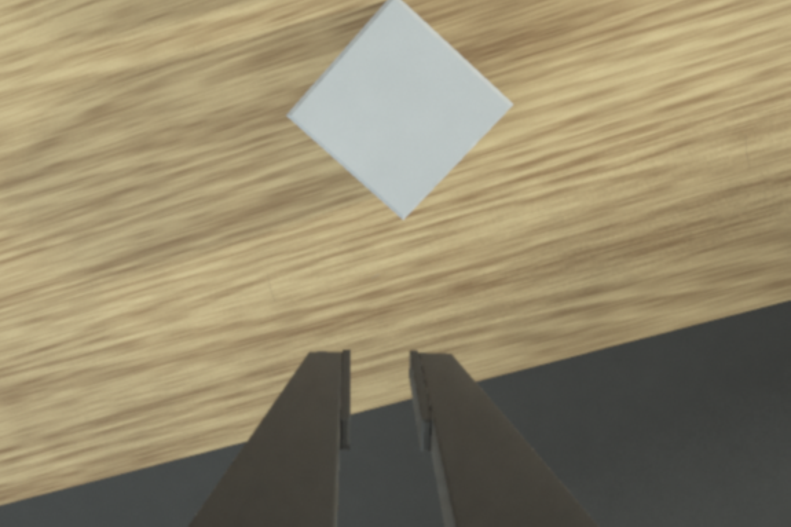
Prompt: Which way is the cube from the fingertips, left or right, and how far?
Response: 0.9 centimetres to the right

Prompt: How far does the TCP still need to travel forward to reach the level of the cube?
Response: Around 9.9 centimetres

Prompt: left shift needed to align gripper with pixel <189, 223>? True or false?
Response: True

